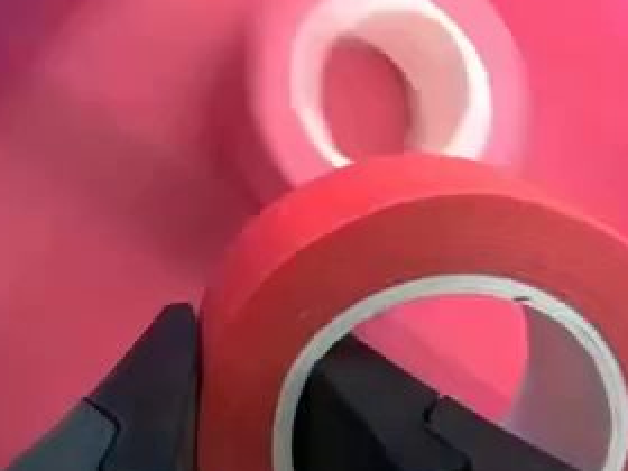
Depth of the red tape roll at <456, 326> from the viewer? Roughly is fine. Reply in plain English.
The depth is 20 cm.
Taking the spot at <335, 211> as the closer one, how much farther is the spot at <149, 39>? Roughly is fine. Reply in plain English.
The spot at <149, 39> sits 8 cm further back.
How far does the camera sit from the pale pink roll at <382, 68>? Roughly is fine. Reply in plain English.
Around 18 cm.
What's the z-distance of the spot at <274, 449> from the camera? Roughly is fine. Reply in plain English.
Depth: 9 cm.
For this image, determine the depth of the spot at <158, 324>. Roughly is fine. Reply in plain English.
Roughly 10 cm from the viewpoint.
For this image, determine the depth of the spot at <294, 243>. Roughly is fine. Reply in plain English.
Roughly 9 cm from the viewpoint.
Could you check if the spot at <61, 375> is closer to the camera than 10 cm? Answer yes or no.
no
